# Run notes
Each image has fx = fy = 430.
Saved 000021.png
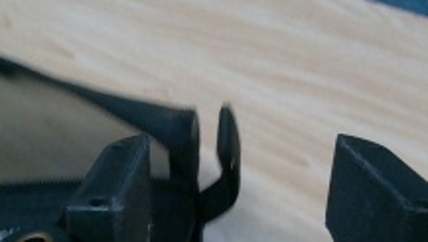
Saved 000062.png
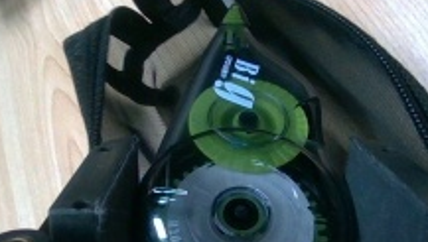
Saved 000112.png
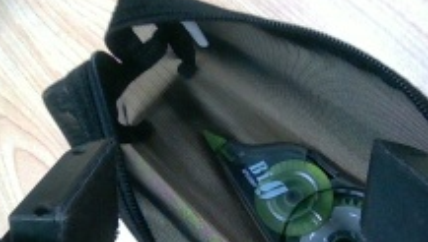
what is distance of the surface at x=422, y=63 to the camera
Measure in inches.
Looks like 7.5 inches.

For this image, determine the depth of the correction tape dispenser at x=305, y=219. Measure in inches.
Close to 6.8 inches.

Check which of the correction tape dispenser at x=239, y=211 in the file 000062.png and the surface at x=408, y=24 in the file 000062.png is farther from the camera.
The surface at x=408, y=24 in the file 000062.png is farther.

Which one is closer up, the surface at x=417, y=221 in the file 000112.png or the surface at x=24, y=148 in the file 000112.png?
The surface at x=417, y=221 in the file 000112.png is closer.

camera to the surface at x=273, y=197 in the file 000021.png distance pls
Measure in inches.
Approximately 8.5 inches.

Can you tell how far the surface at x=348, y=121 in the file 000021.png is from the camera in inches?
10.3 inches or so.

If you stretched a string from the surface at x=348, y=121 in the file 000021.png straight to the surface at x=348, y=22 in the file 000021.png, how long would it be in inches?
4.5 inches or so.

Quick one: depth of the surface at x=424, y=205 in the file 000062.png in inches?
Roughly 2.7 inches.

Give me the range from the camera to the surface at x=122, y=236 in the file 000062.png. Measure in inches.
Around 3.2 inches.

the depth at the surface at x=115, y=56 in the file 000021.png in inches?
It's about 12.0 inches away.

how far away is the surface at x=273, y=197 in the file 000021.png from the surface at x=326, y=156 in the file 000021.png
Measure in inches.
Roughly 1.7 inches.

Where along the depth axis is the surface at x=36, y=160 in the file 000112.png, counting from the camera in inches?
Maybe 9.1 inches.

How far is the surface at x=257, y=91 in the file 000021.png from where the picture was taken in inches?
It's about 11.0 inches away.

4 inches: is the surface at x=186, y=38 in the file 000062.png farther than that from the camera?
yes

